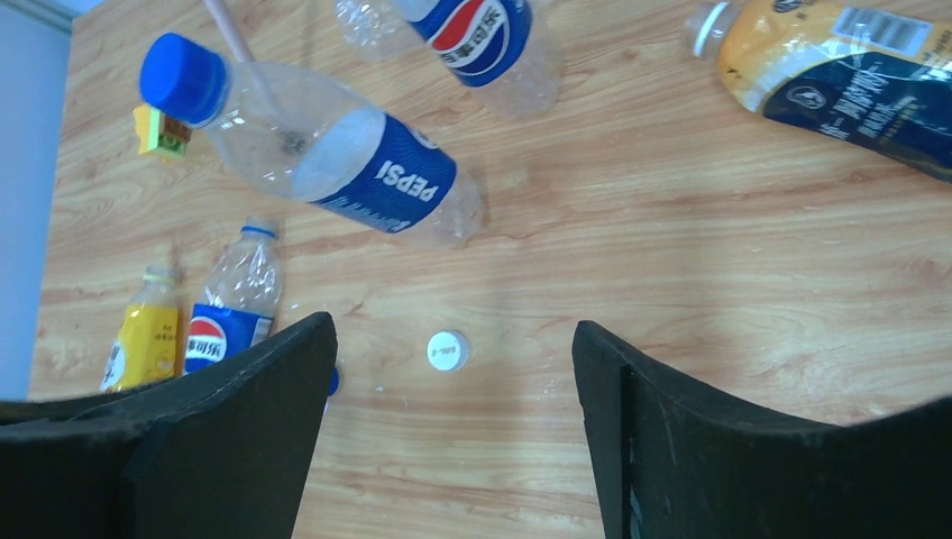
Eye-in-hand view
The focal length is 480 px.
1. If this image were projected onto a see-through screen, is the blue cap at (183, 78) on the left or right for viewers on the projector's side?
left
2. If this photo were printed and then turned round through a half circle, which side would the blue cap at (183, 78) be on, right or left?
right
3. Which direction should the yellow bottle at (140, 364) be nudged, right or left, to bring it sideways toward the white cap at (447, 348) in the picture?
right
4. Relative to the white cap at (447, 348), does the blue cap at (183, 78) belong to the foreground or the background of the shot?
the foreground
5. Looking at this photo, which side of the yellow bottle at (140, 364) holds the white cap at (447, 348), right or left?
right
